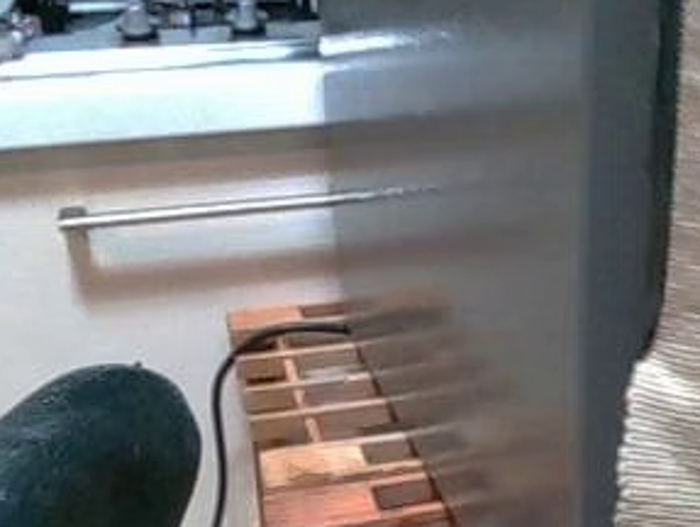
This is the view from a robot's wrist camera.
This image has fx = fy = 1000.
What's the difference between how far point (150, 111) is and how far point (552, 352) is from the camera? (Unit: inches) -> 14.4 in.
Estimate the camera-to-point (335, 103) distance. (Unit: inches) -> 24.5 in.
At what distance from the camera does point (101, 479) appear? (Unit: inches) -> 3.2 in.
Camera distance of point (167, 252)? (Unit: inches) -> 27.2 in.
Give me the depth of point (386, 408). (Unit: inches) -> 22.4 in.
